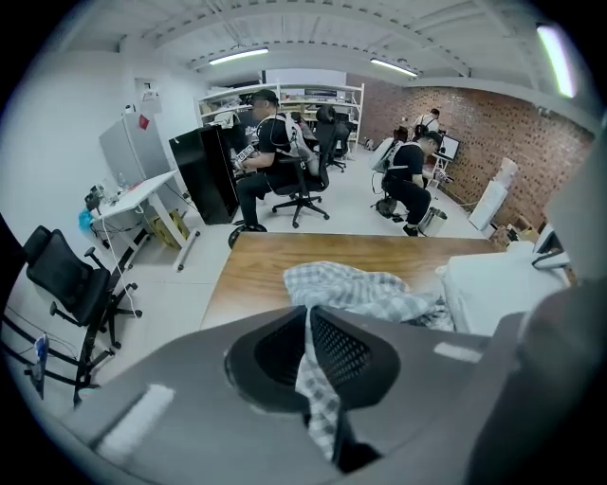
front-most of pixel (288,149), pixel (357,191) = pixel (288,149)
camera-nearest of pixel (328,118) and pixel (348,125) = pixel (328,118)
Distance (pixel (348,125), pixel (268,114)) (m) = 1.90
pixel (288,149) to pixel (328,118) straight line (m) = 0.48
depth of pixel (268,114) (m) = 0.87
